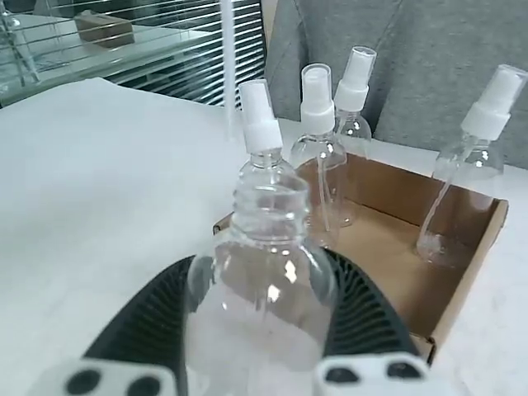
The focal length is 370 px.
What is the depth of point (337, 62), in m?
0.458
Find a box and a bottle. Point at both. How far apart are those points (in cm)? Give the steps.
Box: at (391, 197), depth ≈ 34.3 cm
Bottle: at (318, 157), depth ≈ 26.2 cm
Offset across the image ≈ 8.3 cm
Depth offset = 34.3 − 26.2 = 8.1 cm
Straight-line distance = √(offset across the image² + depth offset²) = √(8.3² + 8.1²) = 11.6 cm
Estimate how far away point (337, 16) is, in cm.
42.2
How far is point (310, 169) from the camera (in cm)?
27.3
